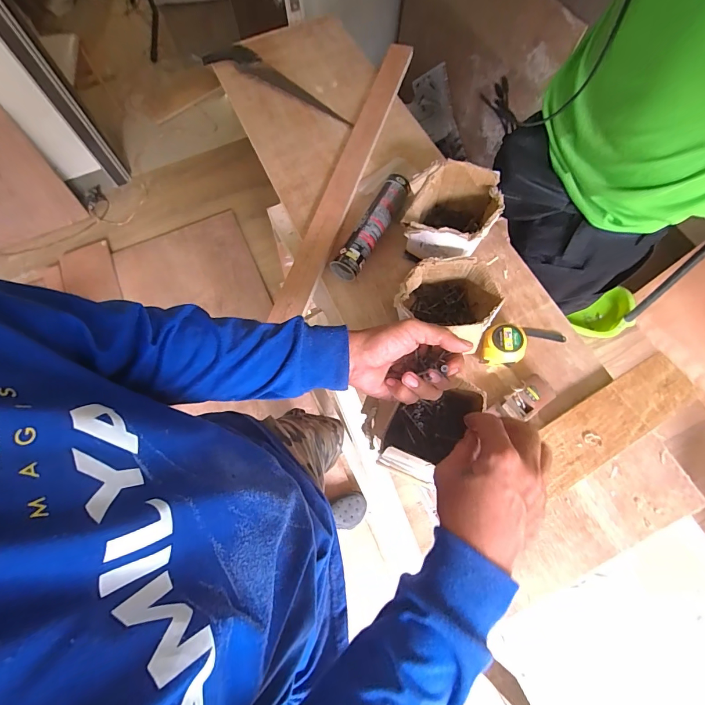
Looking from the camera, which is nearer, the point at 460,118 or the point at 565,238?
the point at 565,238

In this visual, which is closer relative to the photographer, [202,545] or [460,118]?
[202,545]

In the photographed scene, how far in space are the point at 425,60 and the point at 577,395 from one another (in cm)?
176.2

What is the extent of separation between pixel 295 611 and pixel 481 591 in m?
0.175

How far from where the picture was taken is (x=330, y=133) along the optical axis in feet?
2.558

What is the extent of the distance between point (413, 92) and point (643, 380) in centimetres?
174.6

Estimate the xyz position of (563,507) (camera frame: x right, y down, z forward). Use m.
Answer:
(0.280, 0.206, 0.495)

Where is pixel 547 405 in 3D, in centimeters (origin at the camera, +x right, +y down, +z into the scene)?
(28.8, 7.8, 55.0)

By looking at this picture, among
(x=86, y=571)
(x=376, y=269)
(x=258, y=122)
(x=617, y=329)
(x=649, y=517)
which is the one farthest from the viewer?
(x=617, y=329)

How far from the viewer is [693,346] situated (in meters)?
1.415

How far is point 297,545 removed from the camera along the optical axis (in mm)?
367

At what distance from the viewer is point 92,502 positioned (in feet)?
0.691

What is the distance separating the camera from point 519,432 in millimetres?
345

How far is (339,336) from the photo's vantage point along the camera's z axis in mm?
401

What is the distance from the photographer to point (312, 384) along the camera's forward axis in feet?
1.341

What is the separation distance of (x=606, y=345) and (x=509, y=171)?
3.968 feet

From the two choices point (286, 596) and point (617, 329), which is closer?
point (286, 596)

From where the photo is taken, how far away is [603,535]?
0.486m

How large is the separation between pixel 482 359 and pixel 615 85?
0.423 metres

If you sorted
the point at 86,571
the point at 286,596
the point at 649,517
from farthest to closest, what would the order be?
1. the point at 649,517
2. the point at 286,596
3. the point at 86,571

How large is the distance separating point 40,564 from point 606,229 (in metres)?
0.791

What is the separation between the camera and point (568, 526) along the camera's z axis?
0.487 metres

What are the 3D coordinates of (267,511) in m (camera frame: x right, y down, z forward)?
(-0.079, 0.148, 0.346)
